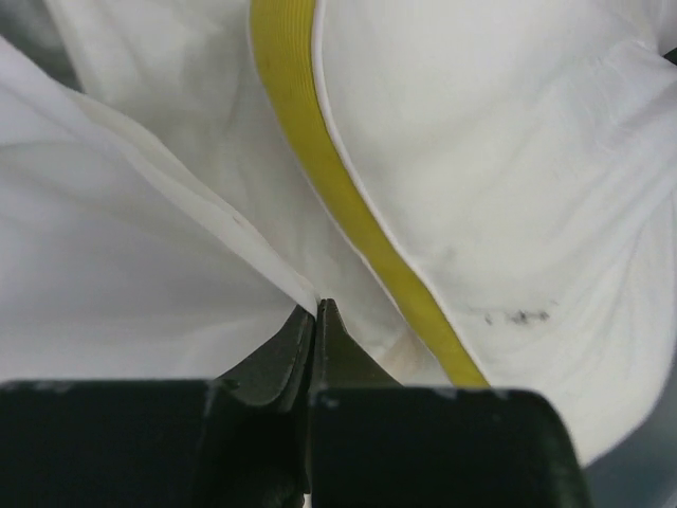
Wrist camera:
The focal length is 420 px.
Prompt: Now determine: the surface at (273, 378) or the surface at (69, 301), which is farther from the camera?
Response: The surface at (69, 301) is the farther one.

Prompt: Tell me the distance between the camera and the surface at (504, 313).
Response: The camera is 309 mm from the surface at (504, 313).

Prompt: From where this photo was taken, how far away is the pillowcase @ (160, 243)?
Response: Depth: 214 mm.

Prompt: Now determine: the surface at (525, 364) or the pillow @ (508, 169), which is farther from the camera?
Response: That's the surface at (525, 364).

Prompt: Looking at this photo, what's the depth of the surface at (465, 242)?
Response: About 279 mm from the camera.

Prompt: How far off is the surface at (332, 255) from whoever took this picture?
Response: Maybe 249 mm.

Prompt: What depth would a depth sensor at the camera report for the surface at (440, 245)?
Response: It's roughly 269 mm from the lens.

